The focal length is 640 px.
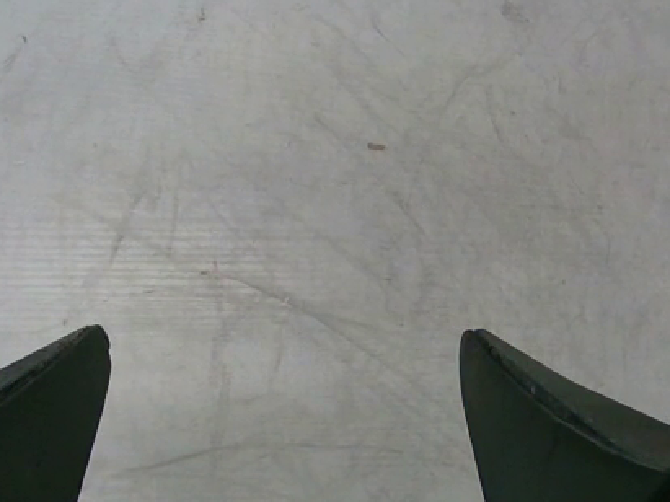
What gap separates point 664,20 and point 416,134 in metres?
0.20

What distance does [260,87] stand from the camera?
364 millimetres

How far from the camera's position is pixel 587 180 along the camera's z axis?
404 mm

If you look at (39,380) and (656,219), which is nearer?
(39,380)

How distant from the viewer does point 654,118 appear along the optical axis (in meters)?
0.42

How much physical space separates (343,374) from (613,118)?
23.8 centimetres

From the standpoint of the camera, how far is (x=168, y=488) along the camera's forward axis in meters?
0.32

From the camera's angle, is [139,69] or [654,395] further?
[654,395]

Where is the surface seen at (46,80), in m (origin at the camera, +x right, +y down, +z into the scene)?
(-0.154, -0.091, 0.337)

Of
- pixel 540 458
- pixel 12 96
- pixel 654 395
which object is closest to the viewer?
pixel 540 458

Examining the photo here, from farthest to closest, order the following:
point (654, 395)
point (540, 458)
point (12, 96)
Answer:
point (654, 395) > point (12, 96) > point (540, 458)

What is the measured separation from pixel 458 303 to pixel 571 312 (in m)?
0.07

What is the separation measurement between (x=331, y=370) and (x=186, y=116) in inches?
6.32

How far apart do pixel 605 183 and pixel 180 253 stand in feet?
0.86

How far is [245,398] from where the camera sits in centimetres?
33.7

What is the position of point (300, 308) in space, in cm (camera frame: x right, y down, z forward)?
(-1.9, 3.2, 35.1)

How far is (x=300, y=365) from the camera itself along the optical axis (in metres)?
0.35

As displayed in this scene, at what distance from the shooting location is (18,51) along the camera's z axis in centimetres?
33.6

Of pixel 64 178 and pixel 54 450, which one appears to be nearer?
pixel 54 450

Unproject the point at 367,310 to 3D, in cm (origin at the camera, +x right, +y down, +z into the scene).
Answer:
(1.8, 3.3, 35.9)

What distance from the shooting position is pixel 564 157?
40.2 cm

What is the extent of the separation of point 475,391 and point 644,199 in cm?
32.7

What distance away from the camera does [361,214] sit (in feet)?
1.20
